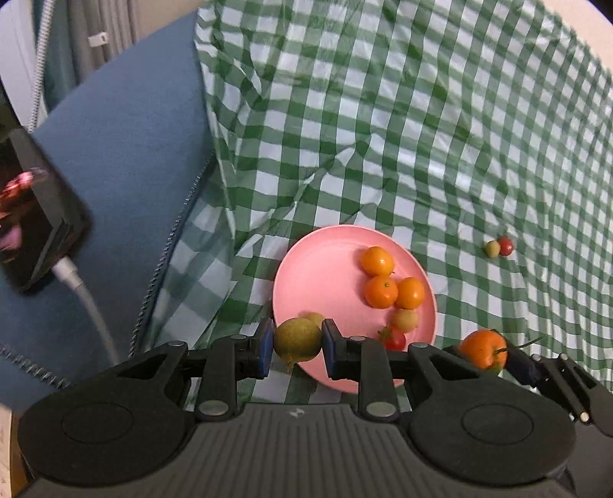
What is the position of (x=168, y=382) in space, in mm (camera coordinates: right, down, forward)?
(-36, 35, 68)

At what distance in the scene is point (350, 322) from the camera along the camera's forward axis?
1.014 feet

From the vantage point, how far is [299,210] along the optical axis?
1.209 ft

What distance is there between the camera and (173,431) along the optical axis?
0.047 meters

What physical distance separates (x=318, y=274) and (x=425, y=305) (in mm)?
140

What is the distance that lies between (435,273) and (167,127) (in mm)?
377

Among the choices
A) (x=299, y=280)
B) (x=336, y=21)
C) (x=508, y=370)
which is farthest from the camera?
(x=336, y=21)

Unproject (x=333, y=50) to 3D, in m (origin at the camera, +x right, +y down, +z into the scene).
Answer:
(0.058, -0.347, 0.389)

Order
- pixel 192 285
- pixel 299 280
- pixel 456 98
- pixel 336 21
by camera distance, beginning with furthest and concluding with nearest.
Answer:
pixel 456 98
pixel 336 21
pixel 299 280
pixel 192 285

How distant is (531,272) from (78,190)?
2.179 feet

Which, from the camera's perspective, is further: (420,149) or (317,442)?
(420,149)

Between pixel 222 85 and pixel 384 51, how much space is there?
299 millimetres

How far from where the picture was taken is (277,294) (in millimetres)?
289

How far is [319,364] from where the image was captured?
0.275 metres

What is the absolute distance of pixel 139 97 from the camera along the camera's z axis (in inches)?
8.54

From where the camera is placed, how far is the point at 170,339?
0.232m

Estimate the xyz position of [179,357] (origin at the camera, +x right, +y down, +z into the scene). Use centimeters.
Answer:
(-3.9, 3.3, 8.3)

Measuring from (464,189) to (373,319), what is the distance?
1.073 ft

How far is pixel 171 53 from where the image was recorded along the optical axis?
0.255 meters

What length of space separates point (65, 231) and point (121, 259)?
5.7 centimetres

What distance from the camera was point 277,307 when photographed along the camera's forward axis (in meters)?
0.284

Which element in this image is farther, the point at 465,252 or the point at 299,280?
the point at 465,252
